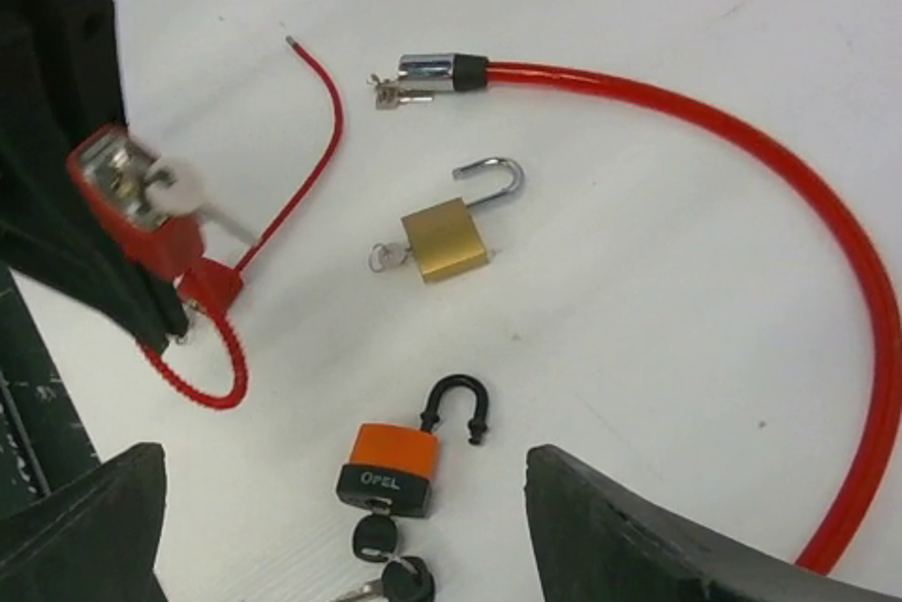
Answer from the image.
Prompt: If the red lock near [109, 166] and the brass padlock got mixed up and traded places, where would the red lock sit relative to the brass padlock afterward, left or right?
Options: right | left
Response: right

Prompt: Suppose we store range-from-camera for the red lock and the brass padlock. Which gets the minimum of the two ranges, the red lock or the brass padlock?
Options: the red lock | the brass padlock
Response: the red lock

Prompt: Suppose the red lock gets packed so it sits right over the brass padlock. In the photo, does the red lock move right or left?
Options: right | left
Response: right

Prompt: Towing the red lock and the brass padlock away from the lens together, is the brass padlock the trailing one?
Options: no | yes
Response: no

